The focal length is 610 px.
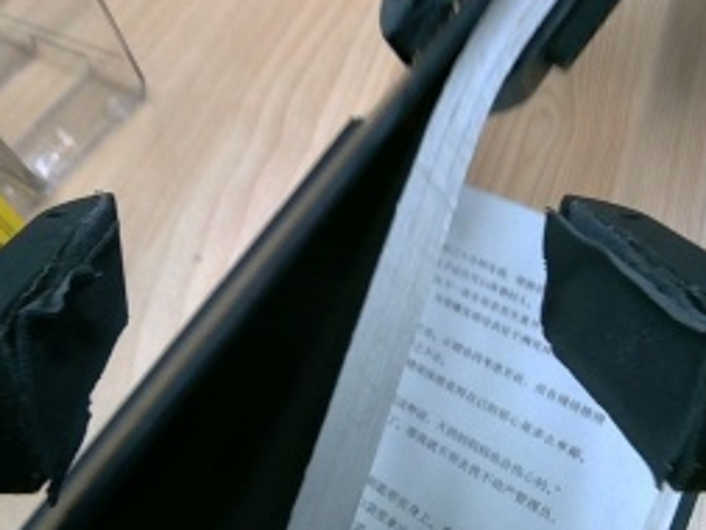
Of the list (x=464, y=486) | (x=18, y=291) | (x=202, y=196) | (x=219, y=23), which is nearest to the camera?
(x=18, y=291)

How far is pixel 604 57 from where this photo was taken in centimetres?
29.0

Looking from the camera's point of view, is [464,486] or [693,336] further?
[464,486]

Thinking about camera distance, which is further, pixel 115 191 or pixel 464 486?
pixel 115 191

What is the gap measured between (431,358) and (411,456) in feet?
0.12

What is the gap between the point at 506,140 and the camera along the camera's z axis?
0.887ft

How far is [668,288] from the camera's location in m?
0.08

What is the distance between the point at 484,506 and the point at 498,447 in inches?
0.75

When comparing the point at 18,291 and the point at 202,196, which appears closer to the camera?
the point at 18,291

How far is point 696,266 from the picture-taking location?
8.0 cm

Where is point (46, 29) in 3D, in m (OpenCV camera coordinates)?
(-0.173, -0.133, 0.322)

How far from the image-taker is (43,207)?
283mm

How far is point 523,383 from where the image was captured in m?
0.21

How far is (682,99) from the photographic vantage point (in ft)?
0.89

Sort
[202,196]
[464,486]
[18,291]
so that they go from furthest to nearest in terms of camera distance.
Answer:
[202,196], [464,486], [18,291]

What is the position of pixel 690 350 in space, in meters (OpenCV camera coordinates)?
(0.038, 0.010, 0.073)

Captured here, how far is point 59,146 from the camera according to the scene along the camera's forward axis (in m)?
0.30

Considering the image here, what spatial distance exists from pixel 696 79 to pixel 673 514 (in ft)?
0.61

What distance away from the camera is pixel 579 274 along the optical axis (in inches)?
3.69

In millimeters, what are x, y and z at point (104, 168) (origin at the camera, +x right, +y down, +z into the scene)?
(-125, -49, 293)

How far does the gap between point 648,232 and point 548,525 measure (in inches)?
5.14

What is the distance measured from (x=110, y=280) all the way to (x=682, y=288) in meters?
0.08

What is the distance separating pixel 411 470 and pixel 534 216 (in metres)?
0.11
